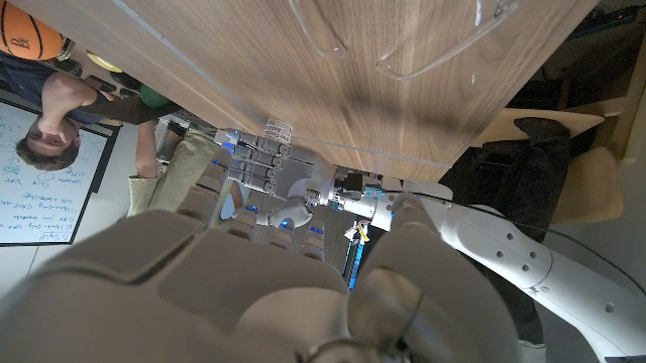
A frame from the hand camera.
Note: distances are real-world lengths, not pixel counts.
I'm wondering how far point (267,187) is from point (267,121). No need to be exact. 20 cm
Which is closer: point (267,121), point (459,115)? Point (459,115)
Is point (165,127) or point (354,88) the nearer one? Point (354,88)
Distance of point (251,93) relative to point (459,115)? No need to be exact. 35 cm
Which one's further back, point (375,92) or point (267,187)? Point (267,187)
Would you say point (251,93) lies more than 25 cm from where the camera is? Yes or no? Yes
